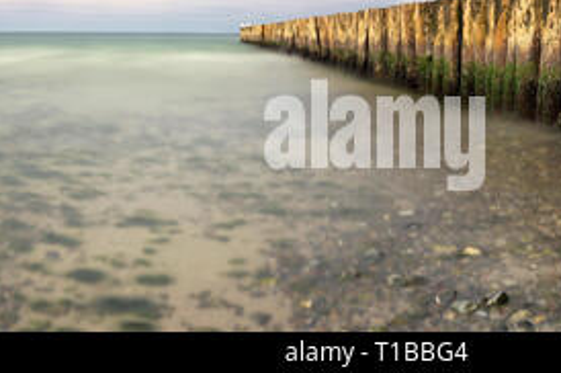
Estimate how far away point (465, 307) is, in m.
2.379
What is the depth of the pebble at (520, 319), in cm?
228.1
